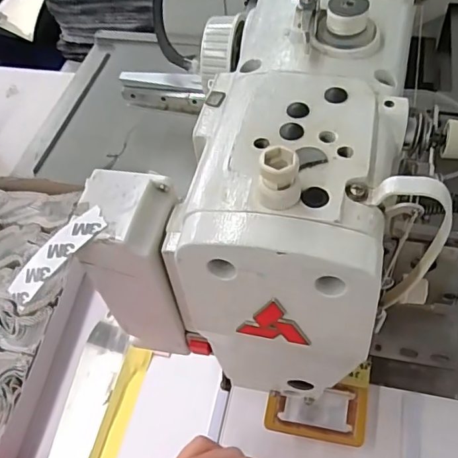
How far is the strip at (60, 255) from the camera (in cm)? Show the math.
Edge pixels: (11, 299), (100, 210)
Actual span ≈ 6.1 cm
Span in the image = √((100 - 11)² + (299 - 210)²) = 126 px
Focal length ≈ 500 px
Depth = focal length × actual span / span in the image = 500 × 6.1 / 126 = 24.2 cm
